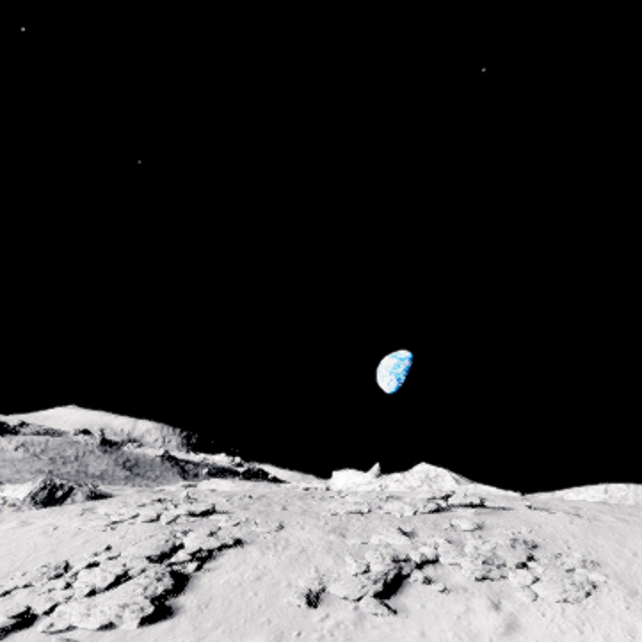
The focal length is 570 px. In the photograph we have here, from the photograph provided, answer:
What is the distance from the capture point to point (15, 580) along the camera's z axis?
68.8ft

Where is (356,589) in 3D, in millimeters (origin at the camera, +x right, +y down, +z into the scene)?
(1221, 8557, 17227)

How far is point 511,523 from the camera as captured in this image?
22686 millimetres

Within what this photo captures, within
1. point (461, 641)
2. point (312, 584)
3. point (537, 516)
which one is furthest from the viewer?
point (537, 516)

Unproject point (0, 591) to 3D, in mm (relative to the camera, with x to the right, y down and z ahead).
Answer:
(-10238, 9150, 20209)

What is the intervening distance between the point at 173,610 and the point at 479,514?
13749 millimetres

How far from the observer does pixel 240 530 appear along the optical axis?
24817mm

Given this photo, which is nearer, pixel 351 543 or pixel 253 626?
pixel 253 626

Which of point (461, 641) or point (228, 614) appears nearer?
point (461, 641)

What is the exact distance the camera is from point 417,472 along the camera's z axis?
35967mm

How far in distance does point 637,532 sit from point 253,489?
26887 mm

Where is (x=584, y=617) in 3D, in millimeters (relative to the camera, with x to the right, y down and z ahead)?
(7838, 8956, 15152)

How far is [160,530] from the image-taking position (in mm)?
26223

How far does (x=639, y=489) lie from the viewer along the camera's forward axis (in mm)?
29520

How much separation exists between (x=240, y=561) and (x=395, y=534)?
5746 millimetres

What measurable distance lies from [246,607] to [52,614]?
5.90m

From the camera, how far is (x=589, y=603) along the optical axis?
1586 centimetres

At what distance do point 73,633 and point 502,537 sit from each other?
14054 millimetres

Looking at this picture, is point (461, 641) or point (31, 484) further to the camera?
point (31, 484)

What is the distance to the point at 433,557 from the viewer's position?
1940 cm

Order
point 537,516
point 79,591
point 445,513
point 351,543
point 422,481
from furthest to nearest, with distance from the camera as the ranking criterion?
1. point 422,481
2. point 445,513
3. point 537,516
4. point 351,543
5. point 79,591

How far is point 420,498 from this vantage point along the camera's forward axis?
27.0 meters

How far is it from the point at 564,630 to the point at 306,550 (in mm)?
10070
